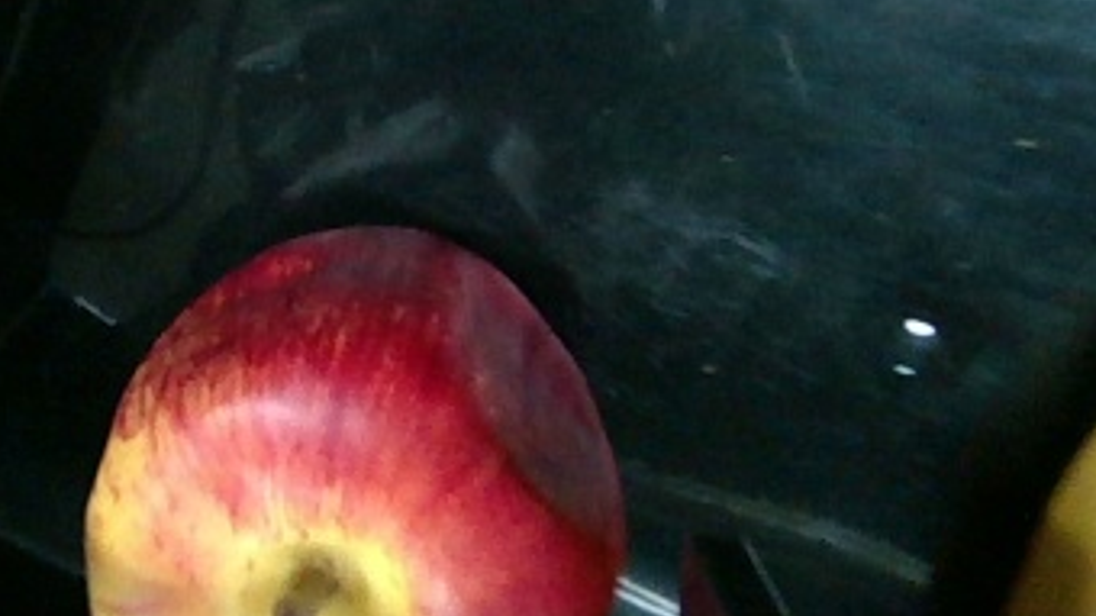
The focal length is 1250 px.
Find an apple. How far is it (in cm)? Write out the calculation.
Position in the image: (356, 511)
Opposite edges: (108, 447), (614, 589)
Apparent size = √((614 − 108)² + (589 − 447)²) = 526 px
Physical size ≈ 6.4 cm
Depth = focal length × physical size / apparent size = 1250 × 6.4 / 526 = 15.2 cm
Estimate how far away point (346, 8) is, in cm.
19.3
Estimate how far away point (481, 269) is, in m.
0.186
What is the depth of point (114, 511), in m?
0.152
